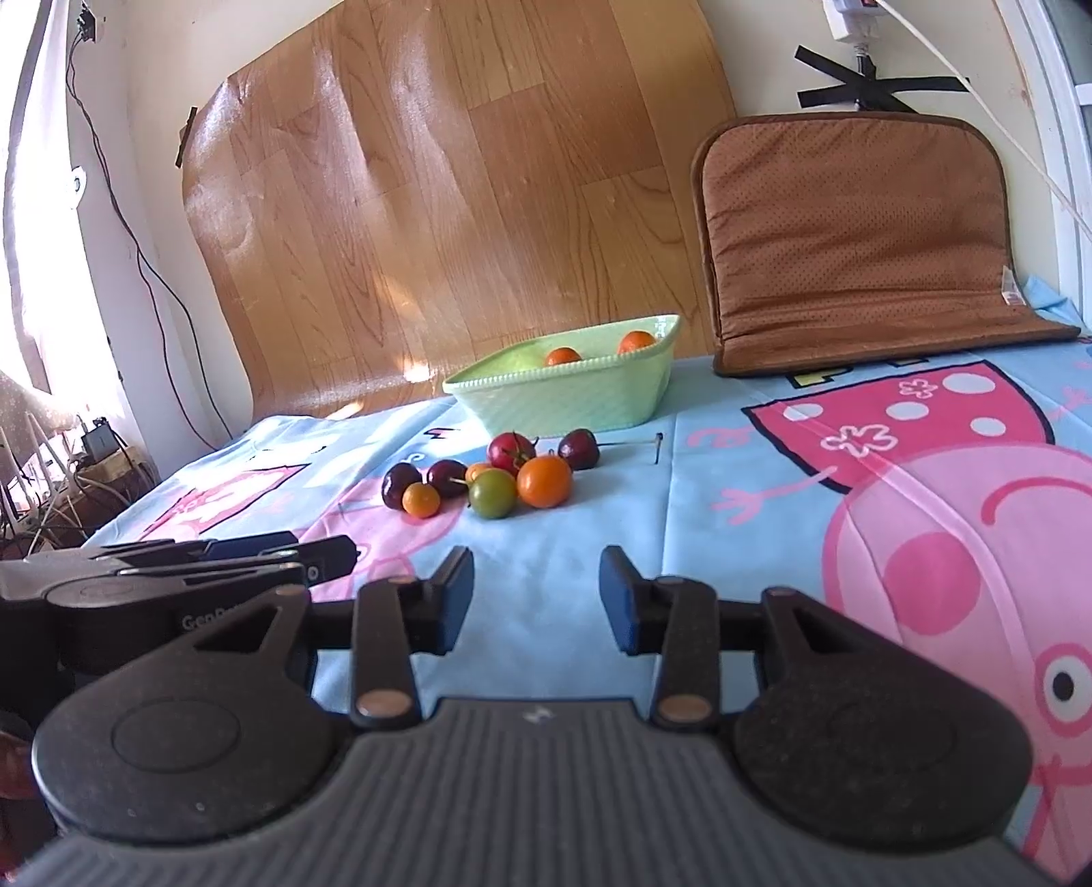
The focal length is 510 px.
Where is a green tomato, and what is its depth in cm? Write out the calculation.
Location: (493, 494)
Opposite edges: (491, 468), (495, 519)
Size in pixels = sqrt((495 - 491)^2 + (519 - 468)^2) = 51 px
True size ≈ 2.8 cm
Distance from the camera = focal length * true size / size in pixels = 510 * 2.8 / 51 = 28.0 cm
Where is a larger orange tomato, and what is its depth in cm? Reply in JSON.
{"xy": [544, 481], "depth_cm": 26.4}
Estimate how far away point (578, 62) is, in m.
0.412
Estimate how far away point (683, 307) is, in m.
0.520
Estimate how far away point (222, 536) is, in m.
0.355
